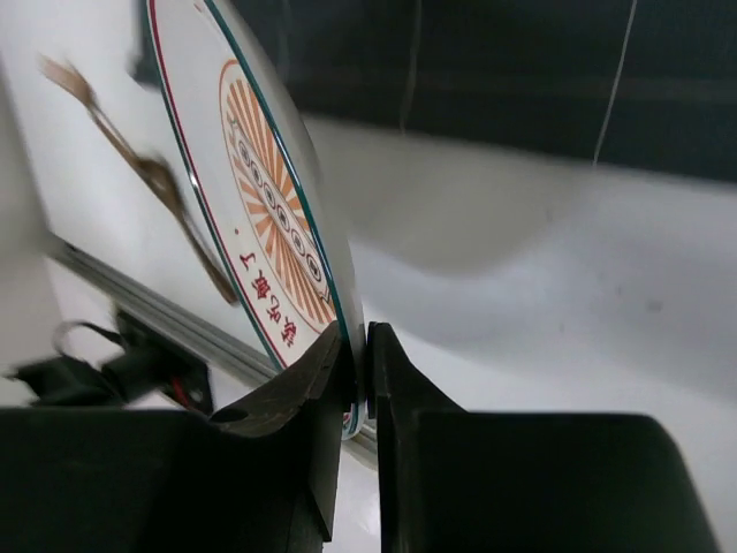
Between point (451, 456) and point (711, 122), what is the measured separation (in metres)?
0.202

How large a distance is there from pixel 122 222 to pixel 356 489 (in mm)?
385

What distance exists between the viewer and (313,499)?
0.279 ft

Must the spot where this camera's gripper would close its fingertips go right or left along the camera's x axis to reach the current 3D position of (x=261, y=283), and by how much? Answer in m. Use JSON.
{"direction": "left", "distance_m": 0.052}

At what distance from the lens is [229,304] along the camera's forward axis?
1.439ft

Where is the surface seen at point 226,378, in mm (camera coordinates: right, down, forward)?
(-162, 112, 480)

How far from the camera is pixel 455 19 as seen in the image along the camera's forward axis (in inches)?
8.65

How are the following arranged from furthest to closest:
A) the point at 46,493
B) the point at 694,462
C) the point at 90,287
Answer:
the point at 90,287, the point at 694,462, the point at 46,493

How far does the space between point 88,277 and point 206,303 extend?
283mm

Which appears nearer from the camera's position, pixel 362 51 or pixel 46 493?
pixel 46 493

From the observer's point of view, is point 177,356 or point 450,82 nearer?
point 450,82

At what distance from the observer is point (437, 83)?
0.770 ft

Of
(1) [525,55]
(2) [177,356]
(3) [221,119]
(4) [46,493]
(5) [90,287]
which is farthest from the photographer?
(5) [90,287]

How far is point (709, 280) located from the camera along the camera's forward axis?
0.197m

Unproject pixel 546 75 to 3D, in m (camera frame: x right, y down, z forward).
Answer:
(0.076, -0.090, 0.204)

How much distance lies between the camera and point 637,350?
22.7 cm

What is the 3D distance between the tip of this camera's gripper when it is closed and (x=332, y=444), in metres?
0.046

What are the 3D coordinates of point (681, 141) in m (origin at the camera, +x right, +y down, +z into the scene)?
(0.123, -0.054, 0.181)

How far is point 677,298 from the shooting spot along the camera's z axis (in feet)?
0.682

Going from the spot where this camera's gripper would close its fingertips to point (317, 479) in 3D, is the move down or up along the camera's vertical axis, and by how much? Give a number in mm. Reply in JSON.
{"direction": "down", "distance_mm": 21}

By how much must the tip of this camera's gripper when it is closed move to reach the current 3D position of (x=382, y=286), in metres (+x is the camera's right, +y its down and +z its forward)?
(0.009, -0.010, 0.163)

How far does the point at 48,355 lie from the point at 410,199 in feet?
2.417

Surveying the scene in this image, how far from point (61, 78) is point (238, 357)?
355mm

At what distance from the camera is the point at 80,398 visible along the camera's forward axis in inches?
17.69

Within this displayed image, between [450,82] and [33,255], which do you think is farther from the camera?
[33,255]

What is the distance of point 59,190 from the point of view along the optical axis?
0.588 meters

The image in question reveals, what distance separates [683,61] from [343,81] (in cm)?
17.0
